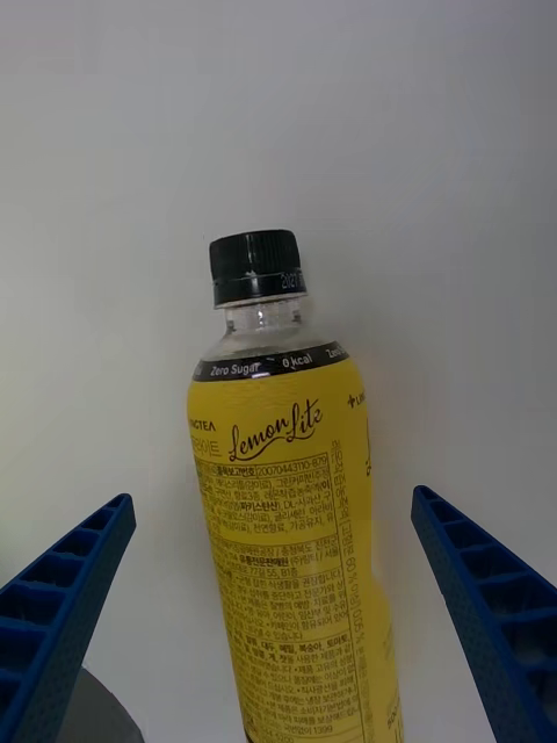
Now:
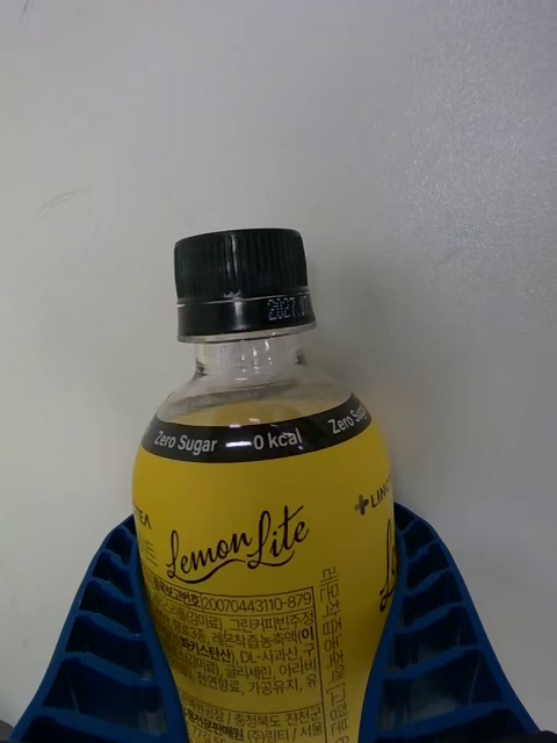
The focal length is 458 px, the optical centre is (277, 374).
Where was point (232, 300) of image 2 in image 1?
[252, 276]
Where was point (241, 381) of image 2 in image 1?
[260, 331]
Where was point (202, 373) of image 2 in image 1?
[232, 329]
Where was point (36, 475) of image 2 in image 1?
[90, 434]
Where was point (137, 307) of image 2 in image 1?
[172, 295]
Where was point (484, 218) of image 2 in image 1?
[418, 223]
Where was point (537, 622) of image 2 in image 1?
[472, 509]
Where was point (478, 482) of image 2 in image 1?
[425, 409]
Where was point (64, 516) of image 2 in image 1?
[113, 465]
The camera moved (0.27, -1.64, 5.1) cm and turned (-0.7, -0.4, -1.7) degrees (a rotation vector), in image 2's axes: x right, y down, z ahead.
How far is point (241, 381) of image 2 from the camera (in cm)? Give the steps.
In image 1: (260, 331)
Lens distortion: small
With the camera's turn undone = (260, 331) rotated by (0.7, 0.4, 1.7) degrees = (265, 325)
Disparity in y = 325 - 381 = -56 px
Pixels from centre = 325 - 374 = -49 px
Depth = (focal length * move down - pixels from centre * move ahead) / disparity = (458 * (-1.64) - (-49) * 5.1) / (-56) = (-751.12 - (-249.9)) / (-56) = -501.22 / (-56) = 9.0 cm
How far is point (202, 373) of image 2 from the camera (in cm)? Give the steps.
In image 1: (232, 329)
Lens distortion: small
With the camera's turn undone = (232, 329) rotated by (0.7, 0.4, 1.7) degrees = (237, 322)
Disparity in y = 322 - 373 = -51 px
Pixels from centre = 322 - 374 = -52 px
Depth = (focal length * move down - pixels from centre * move ahead) / disparity = (458 * (-1.64) - (-52) * 5.1) / (-51) = (-751.12 - (-265.2)) / (-51) = -485.92 / (-51) = 9.5 cm
